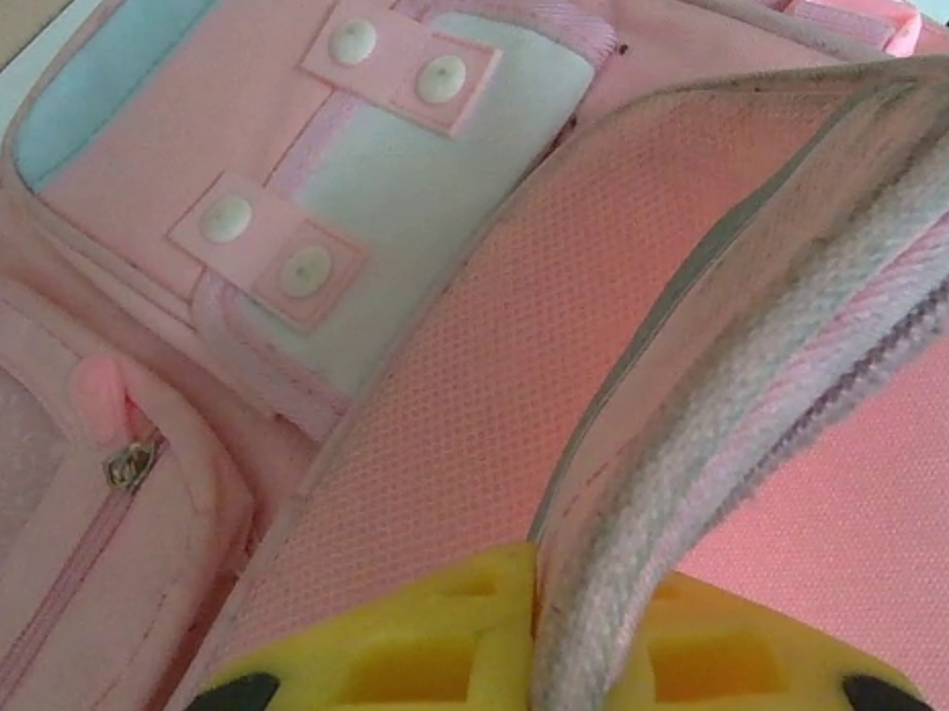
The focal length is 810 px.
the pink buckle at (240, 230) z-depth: 21 cm
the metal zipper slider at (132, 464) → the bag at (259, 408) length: 4 cm
